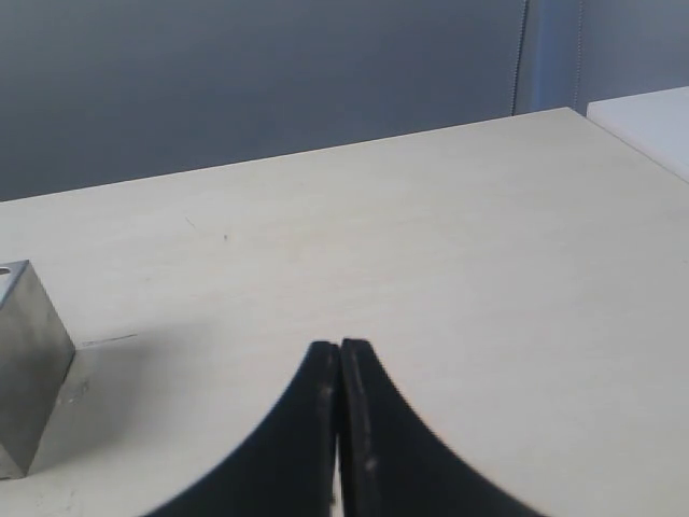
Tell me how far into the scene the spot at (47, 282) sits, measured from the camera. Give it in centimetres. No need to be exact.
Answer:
Approximately 49cm
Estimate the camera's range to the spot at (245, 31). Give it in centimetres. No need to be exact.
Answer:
Approximately 81cm
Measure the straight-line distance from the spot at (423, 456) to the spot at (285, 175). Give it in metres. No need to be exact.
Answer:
Approximately 0.55m
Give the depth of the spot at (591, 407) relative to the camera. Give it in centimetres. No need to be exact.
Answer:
Approximately 31cm
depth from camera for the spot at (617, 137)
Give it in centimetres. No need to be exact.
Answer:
Approximately 59cm
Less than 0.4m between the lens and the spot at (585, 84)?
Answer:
Nope
